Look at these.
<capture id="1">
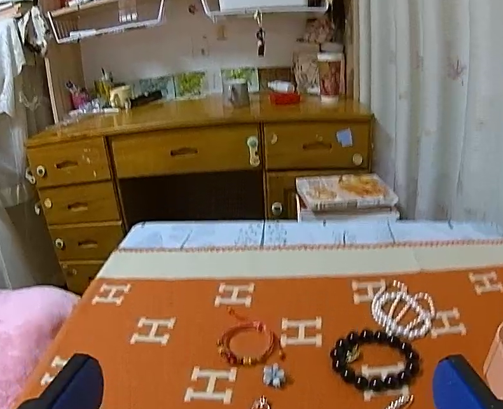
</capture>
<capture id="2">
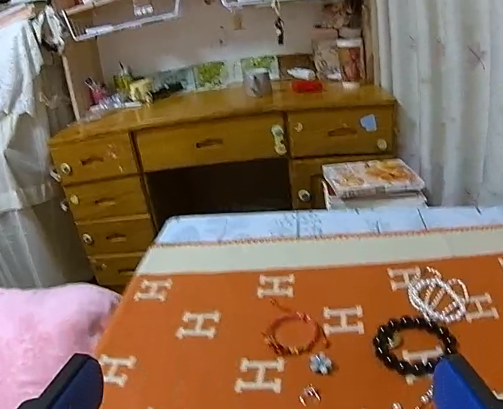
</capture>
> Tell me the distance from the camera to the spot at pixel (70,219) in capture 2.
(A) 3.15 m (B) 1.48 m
(B) 1.48 m
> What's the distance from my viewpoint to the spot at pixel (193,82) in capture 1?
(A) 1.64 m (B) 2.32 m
(A) 1.64 m
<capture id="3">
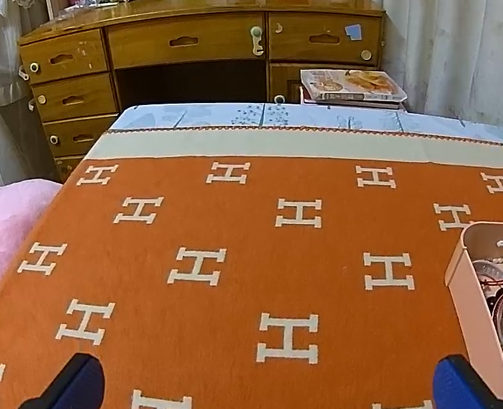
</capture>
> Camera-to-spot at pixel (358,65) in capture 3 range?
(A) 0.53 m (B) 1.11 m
(B) 1.11 m
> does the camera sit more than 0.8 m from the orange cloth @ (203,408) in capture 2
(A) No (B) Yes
(A) No
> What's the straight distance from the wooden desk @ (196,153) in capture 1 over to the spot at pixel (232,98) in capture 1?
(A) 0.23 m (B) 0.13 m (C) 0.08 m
(A) 0.23 m
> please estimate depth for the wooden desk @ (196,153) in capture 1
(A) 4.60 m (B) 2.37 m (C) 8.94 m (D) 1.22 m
(D) 1.22 m
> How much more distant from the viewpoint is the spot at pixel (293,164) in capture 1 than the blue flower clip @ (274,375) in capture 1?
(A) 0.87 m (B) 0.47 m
(A) 0.87 m
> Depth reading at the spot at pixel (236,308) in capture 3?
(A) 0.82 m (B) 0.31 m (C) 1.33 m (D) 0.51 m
(B) 0.31 m
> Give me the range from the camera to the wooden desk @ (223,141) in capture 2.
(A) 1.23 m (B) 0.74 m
(A) 1.23 m
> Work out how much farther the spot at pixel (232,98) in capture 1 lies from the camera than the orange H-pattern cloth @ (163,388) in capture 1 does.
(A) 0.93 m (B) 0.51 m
(A) 0.93 m
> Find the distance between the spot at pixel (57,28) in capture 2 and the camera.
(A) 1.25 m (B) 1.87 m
(A) 1.25 m
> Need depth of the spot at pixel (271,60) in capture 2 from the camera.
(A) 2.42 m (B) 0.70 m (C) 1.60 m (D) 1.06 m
(C) 1.60 m
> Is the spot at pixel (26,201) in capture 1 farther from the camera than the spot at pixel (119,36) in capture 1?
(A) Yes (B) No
(B) No
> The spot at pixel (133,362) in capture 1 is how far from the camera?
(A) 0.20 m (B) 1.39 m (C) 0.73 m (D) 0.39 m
(D) 0.39 m
